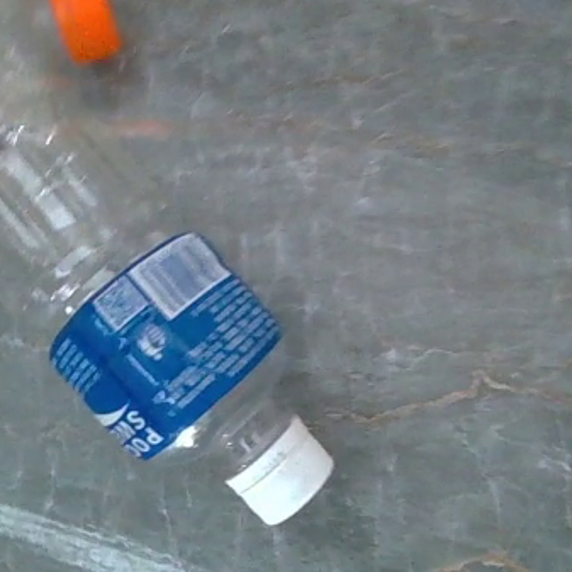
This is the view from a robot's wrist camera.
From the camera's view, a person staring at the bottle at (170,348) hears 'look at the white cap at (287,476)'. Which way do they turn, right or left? right
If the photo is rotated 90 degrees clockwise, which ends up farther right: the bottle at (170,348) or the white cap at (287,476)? the bottle
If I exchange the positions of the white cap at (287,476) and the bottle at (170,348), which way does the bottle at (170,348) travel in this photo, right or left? right
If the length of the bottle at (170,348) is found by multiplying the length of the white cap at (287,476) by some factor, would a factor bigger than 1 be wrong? no
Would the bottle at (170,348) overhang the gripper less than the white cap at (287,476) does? no
